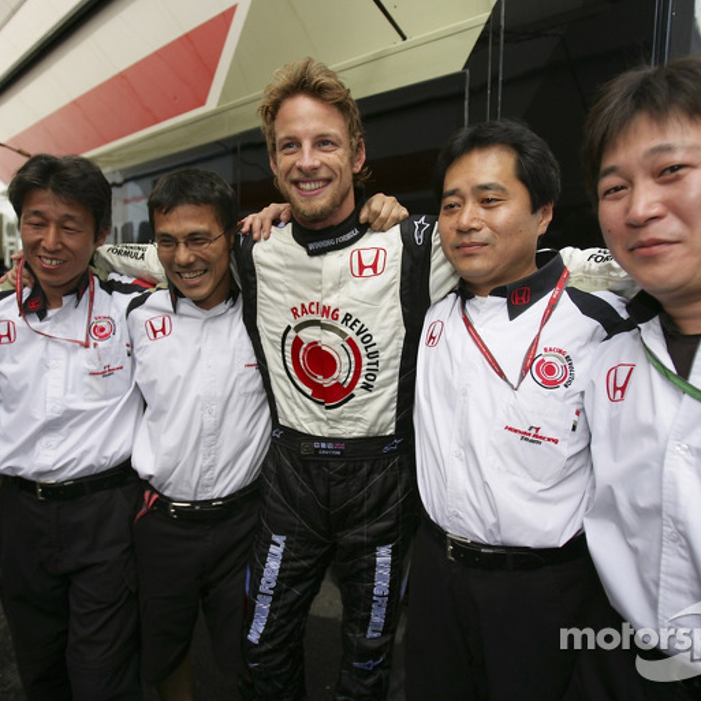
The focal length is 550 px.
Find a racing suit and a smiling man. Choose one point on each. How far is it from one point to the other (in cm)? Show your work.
Racing suit: pixel (338, 429), depth ≈ 112.1 cm
Smiling man: pixel (500, 436), depth ≈ 92.0 cm
Gap in the image plane ≈ 27.0 cm
Depth gap = 112.1 - 92.0 = 20.1 cm
Total distance = sqrt(gap in the image plane^2 + depth gap^2) = sqrt(27.0^2 + 20.1^2) = 33.7 cm
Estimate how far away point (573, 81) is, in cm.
128.5
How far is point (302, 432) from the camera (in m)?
1.154
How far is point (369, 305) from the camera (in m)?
1.111
